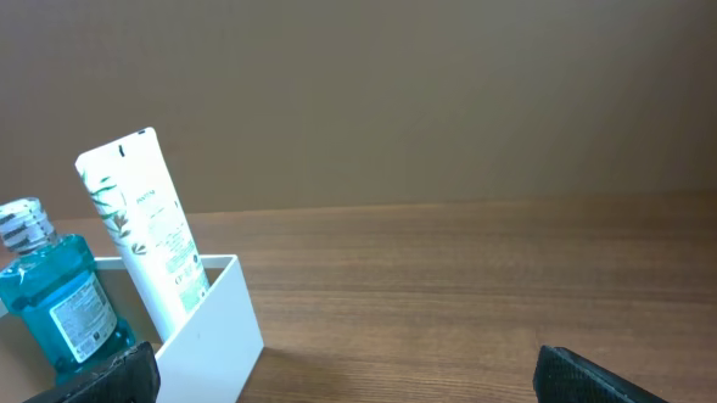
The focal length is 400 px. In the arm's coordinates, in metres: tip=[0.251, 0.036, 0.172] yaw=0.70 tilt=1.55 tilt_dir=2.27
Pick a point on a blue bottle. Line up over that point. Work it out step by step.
Blue bottle: pixel (48, 286)
Spot straight below the gripper: below the image
Offset right in the image ≈ -0.248 m
Offset up in the image ≈ 0.175 m
Image right, in the arm's axes = (cos(yaw), sin(yaw)) = (cos(0.70), sin(0.70)) = (0.765, 0.644)
Image up, in the arm's axes = (-sin(yaw), cos(yaw)) = (-0.644, 0.765)
Move = offset right × image right + offset up × image up = -0.248 × (0.765, 0.644) + 0.175 × (-0.644, 0.765) = (-0.302, -0.026) m
Goal = tip + move = (0.251, 0.036) + (-0.302, -0.026) = (-0.051, 0.010) m
Distance to move = √((-0.302)² + (-0.026)²) = 0.303 m
Already lined up (within 0.02 m)? 0.303 ≥ 0.02, so no
